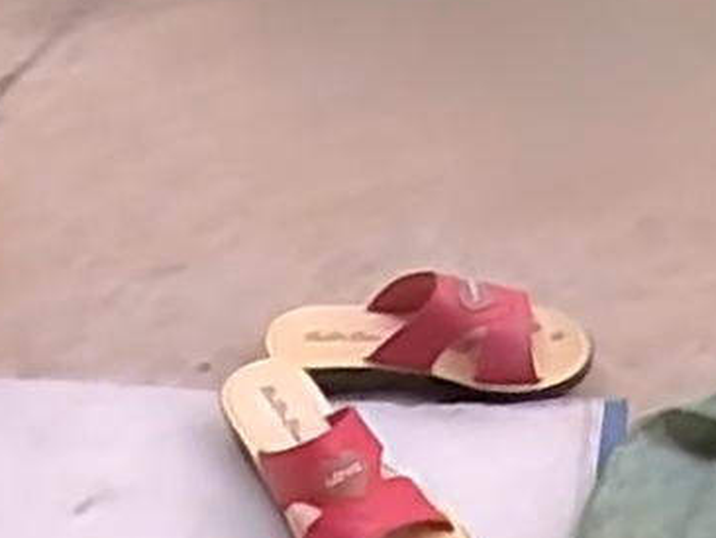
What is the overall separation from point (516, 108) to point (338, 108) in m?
0.162

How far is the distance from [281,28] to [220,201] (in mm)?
301

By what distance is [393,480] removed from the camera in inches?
36.24

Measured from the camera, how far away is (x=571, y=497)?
3.076 feet

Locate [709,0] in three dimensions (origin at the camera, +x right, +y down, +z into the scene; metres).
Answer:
(0.329, -0.251, 1.364)

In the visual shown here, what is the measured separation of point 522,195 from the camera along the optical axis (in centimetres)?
118.1

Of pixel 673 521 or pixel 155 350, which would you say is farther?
pixel 155 350

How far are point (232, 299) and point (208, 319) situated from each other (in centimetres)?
2.4

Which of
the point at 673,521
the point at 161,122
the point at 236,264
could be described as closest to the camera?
the point at 673,521

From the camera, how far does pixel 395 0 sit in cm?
147.4

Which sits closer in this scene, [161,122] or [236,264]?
[236,264]

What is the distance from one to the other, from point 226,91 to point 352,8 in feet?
0.576

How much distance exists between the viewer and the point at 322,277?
1.153 meters

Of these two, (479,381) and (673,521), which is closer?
(673,521)

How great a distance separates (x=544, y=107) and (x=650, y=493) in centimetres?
44.5

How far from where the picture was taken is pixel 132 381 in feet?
3.490

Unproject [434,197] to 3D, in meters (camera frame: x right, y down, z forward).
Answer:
(0.063, -0.058, 1.195)

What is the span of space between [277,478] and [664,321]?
32.5 cm

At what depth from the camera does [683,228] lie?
3.698 feet

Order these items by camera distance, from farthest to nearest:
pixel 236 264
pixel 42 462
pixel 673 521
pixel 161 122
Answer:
1. pixel 161 122
2. pixel 236 264
3. pixel 42 462
4. pixel 673 521

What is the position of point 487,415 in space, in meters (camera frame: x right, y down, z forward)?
(0.090, 0.101, 1.004)

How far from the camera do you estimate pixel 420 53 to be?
1388 mm

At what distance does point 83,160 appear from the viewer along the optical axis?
4.337 feet
